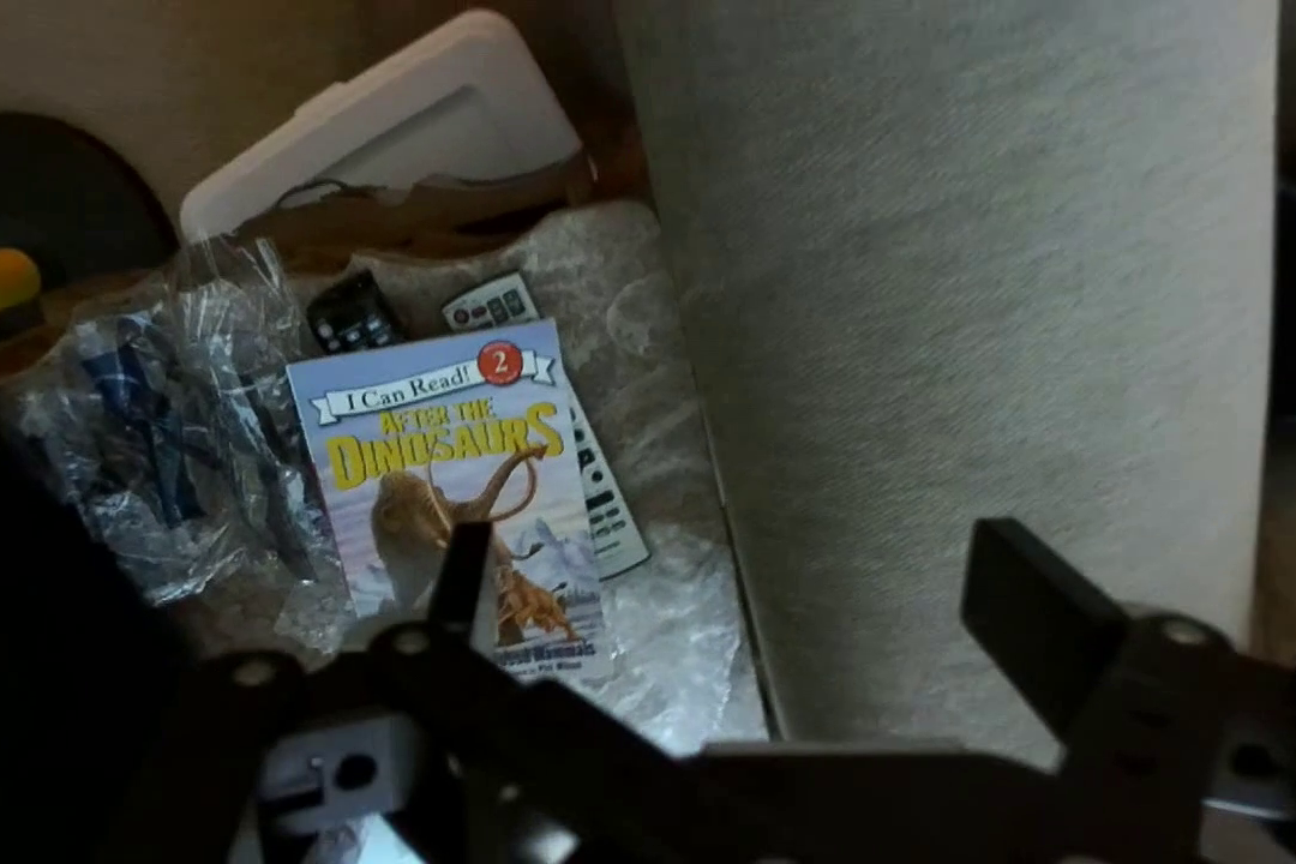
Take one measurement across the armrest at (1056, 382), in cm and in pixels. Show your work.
Physical span ≈ 26.1 cm
Edges: (699, 382), (1269, 382)
Span in pixels = 1269 − 699 = 570 px
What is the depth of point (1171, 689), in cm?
9.7
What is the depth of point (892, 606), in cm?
41.6
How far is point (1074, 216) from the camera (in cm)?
34.2
